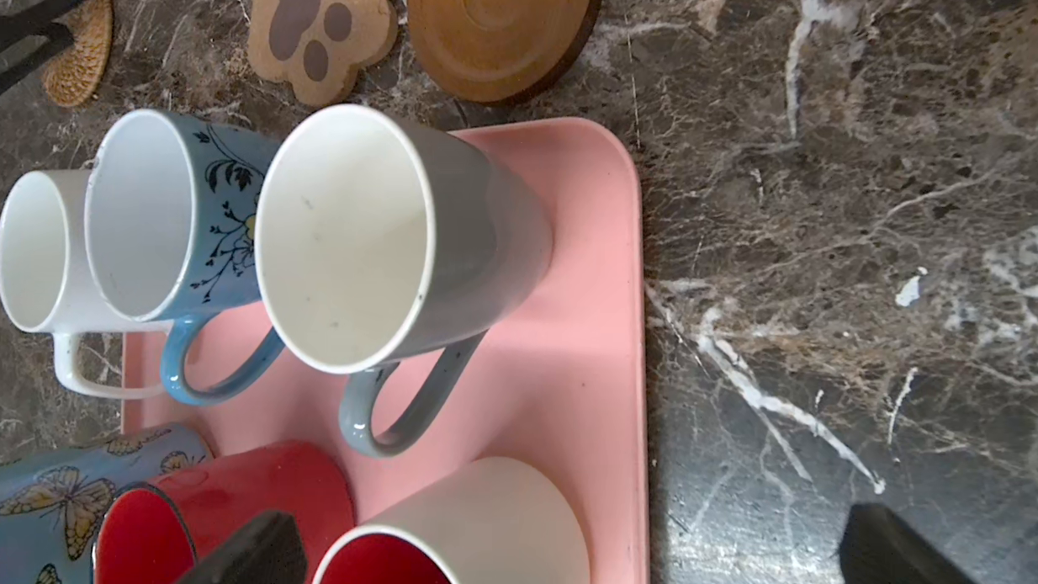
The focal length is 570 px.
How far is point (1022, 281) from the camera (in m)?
0.190
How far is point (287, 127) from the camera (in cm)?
35.3
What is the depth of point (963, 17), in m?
0.201
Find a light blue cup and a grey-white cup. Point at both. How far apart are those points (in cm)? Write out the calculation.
Light blue cup: pixel (155, 201), depth ~ 26.7 cm
Grey-white cup: pixel (401, 232), depth ~ 24.7 cm
Difference across the image ~ 12.3 cm
Depth difference = 26.7 - 24.7 = 2.0 cm
Straight-line distance = sqrt(difference across the image**2 + depth difference**2) = sqrt(12.3**2 + 2.0**2) = 12.5 cm
